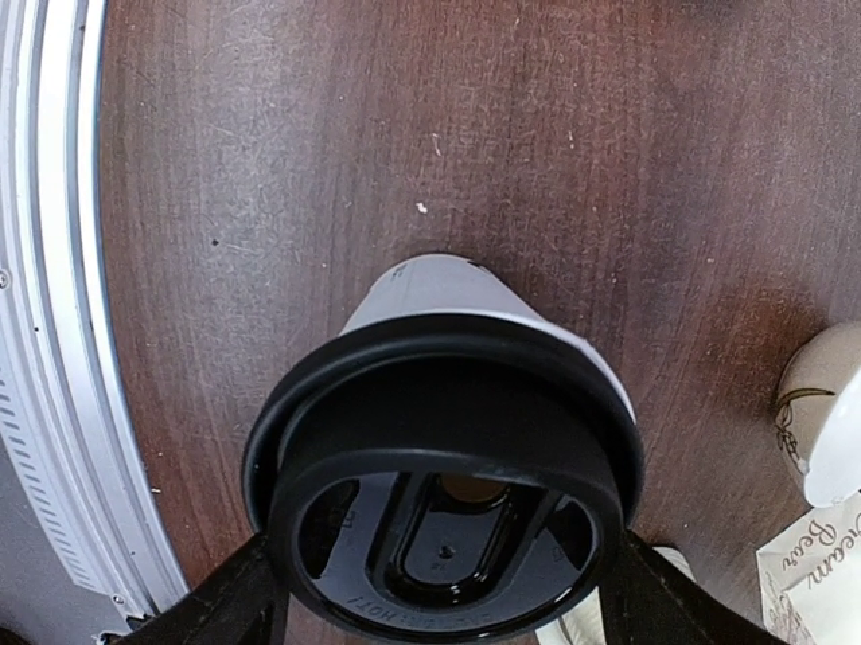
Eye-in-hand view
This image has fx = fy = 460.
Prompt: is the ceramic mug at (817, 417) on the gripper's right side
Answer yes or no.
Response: yes

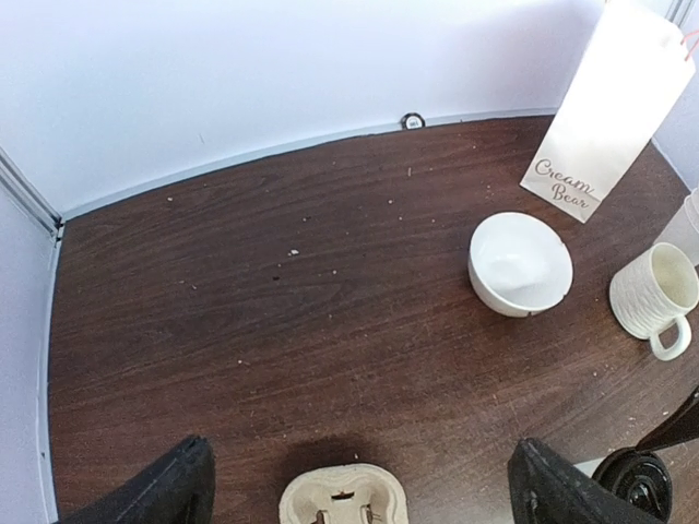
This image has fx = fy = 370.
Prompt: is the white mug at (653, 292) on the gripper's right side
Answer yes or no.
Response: yes

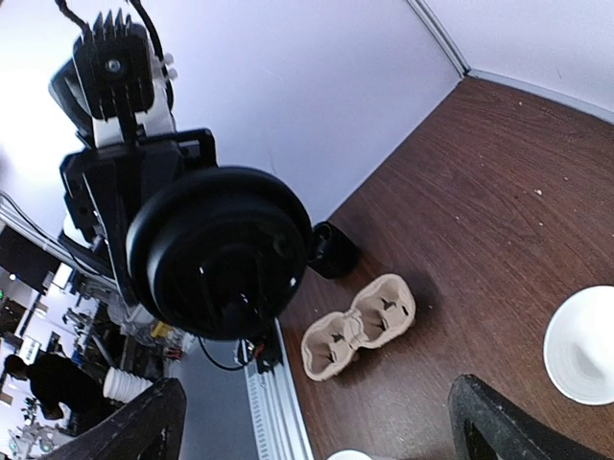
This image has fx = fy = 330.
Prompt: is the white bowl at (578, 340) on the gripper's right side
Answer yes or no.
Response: yes

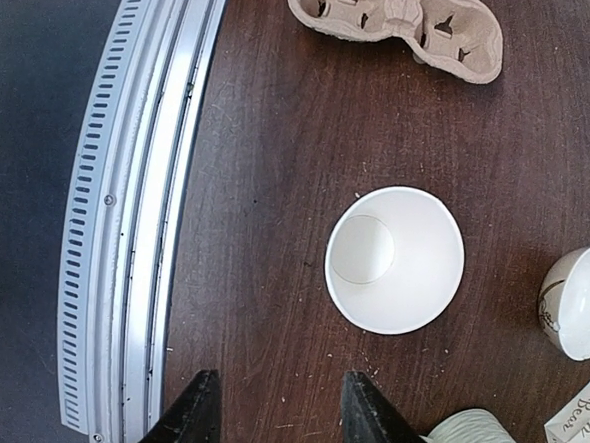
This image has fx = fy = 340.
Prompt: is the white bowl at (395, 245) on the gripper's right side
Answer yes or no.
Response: yes

